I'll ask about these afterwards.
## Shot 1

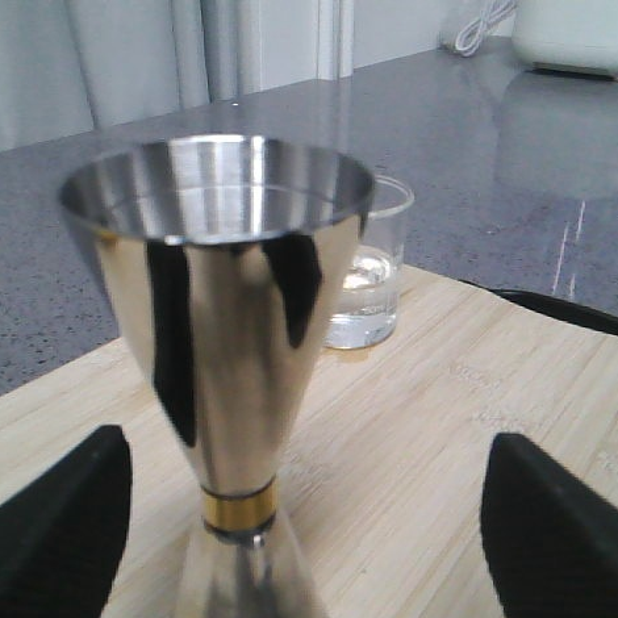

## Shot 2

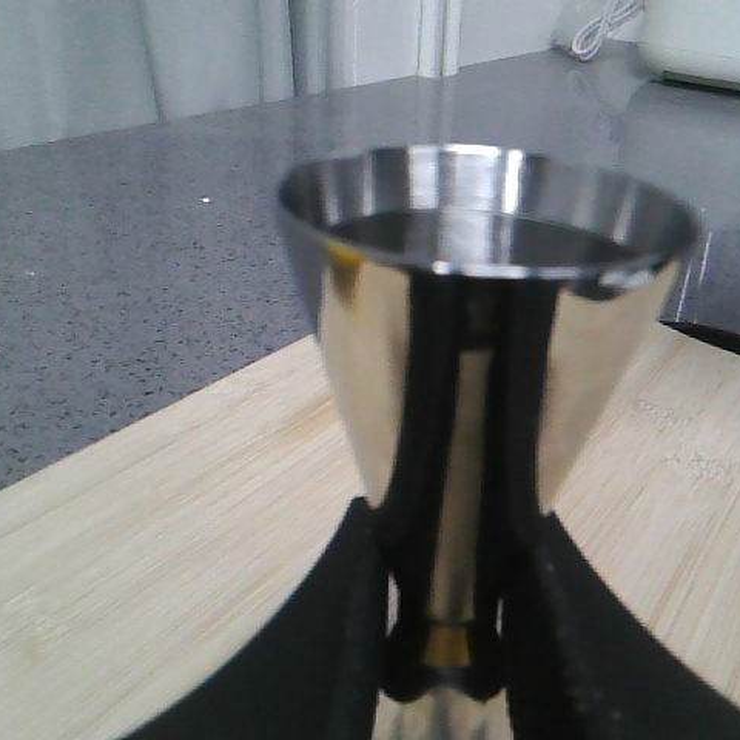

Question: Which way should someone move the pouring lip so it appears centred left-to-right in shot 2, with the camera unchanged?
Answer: left

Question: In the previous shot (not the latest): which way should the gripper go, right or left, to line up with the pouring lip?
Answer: left

